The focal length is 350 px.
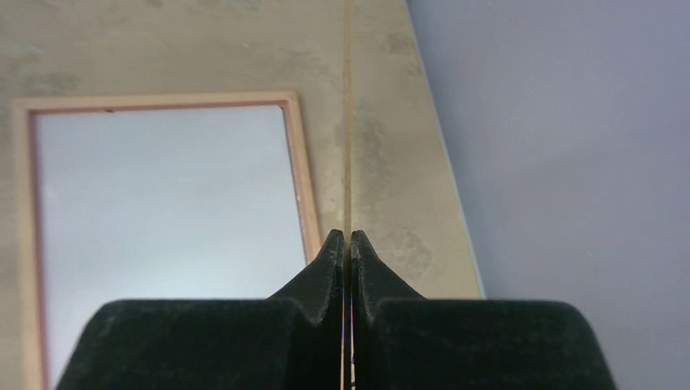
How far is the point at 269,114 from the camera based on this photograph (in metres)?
0.51

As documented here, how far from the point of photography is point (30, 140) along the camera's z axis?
41.7 cm

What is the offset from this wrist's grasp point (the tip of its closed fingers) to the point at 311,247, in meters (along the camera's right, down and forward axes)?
(-0.055, 0.049, 0.344)

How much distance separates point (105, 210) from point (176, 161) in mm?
102

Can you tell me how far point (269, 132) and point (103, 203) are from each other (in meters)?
0.23

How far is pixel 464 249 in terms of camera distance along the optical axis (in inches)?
22.55

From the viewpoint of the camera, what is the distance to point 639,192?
1.130 feet

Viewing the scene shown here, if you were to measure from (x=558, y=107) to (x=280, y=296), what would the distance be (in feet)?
1.44

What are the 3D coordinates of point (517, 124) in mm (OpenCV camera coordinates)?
(220, -102, 468)

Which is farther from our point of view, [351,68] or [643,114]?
[351,68]

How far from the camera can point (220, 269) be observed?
45.7 cm

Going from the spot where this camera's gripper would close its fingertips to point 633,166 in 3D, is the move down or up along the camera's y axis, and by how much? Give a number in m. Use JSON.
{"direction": "up", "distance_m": 0.049}

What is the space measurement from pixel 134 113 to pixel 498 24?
495 millimetres

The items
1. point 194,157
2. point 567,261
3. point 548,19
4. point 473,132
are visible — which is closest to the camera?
point 548,19

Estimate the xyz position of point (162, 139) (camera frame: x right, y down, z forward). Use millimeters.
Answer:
(-250, -82, 463)

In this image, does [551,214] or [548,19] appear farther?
[551,214]

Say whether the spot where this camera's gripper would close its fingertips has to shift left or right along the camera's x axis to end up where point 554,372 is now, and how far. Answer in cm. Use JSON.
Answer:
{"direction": "right", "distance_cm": 1.9}

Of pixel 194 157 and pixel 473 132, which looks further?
pixel 473 132

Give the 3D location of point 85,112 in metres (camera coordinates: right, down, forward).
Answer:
(-0.337, -0.112, 0.441)

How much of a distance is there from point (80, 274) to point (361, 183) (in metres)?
0.38

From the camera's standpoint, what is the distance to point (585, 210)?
0.40 meters

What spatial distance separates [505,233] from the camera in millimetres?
525

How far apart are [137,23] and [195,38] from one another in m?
0.07

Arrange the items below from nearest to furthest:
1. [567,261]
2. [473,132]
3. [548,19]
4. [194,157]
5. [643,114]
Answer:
[643,114] < [548,19] < [567,261] < [194,157] < [473,132]

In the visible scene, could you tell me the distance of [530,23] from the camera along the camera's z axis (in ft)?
1.39

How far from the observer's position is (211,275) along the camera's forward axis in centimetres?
45.3

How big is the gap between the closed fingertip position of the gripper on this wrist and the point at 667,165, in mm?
339
